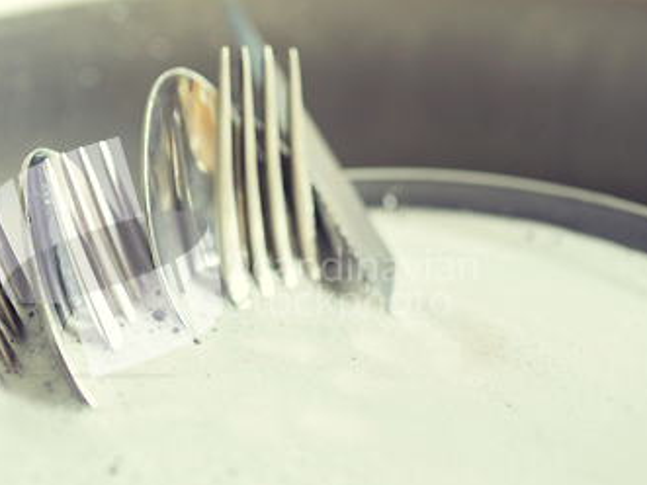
**Question:** Roughly how far is the fork tine at pixel <227, 194> from the spot at <313, 349> in the actual scene? A rough figure will do.
**Answer:** Around 3 centimeters

**Question:** Tell me the distance from the viewpoint to the silver fork at pixel <251, 182>. A rough figure will do.
**Answer:** Around 14 centimeters

**Question:** What distance separates the spot at <227, 464> from the silver fork at pixel <251, 182>? A rough figure will do.
**Answer:** Around 5 centimeters

**Question:** Less than 10 centimeters from the camera: is that where the spot at <548, 61> is?
**Answer:** No

